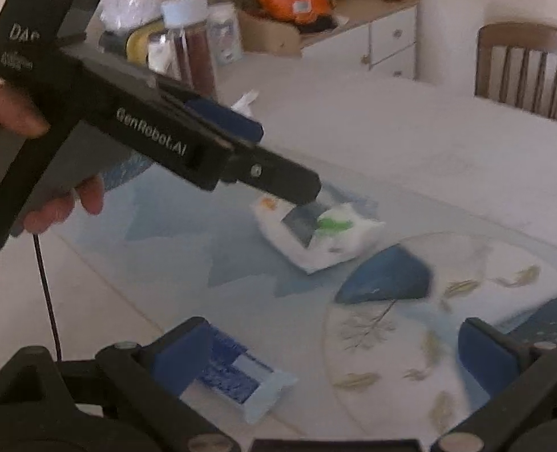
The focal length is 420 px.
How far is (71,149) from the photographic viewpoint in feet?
0.630

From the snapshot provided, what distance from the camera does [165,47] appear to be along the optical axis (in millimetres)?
662

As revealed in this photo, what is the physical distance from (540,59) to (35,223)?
4.118 feet

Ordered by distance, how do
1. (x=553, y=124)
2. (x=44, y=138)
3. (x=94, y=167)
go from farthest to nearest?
(x=553, y=124) > (x=94, y=167) > (x=44, y=138)

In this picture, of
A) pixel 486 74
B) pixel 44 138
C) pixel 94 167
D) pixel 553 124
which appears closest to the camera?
pixel 44 138

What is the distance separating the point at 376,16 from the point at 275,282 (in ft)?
3.114

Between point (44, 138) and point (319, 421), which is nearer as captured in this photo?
point (44, 138)

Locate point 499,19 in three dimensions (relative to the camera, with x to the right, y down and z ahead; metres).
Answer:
(0.647, -0.635, 1.046)

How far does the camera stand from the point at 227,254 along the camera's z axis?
0.431 meters

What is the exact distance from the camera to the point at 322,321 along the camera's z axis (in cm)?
35.3

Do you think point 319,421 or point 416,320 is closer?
point 319,421

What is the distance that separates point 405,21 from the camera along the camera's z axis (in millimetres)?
1165

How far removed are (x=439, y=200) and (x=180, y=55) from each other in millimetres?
430

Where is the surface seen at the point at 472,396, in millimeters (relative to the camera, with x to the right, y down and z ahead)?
(141, 130, 275)

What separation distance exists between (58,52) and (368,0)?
50.84 inches

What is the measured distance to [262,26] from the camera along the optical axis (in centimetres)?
88.4

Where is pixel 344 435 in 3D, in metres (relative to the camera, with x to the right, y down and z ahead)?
(0.043, 0.149, 0.272)

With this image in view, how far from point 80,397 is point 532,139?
24.72 inches

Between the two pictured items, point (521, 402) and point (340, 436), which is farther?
point (340, 436)

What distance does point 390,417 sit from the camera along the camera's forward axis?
0.276 m

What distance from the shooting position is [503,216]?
16.36 inches

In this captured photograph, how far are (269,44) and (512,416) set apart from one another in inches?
37.52

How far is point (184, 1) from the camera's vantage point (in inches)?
21.22
